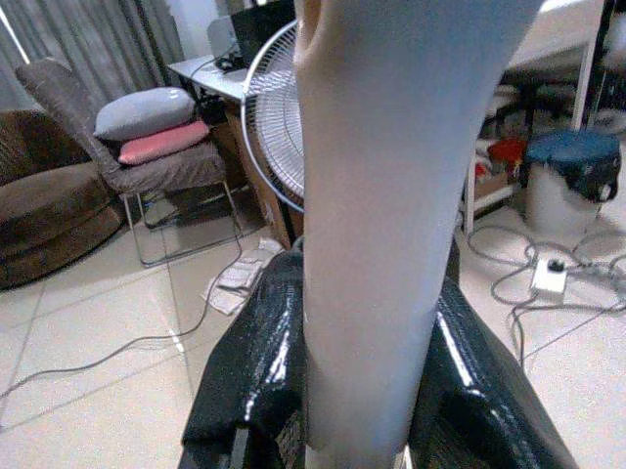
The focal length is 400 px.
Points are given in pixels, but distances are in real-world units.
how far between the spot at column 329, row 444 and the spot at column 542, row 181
~1330 millimeters
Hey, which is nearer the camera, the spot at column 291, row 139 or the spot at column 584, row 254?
The spot at column 291, row 139
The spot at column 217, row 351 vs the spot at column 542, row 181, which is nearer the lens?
The spot at column 217, row 351
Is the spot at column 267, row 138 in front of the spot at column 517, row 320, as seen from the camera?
Yes
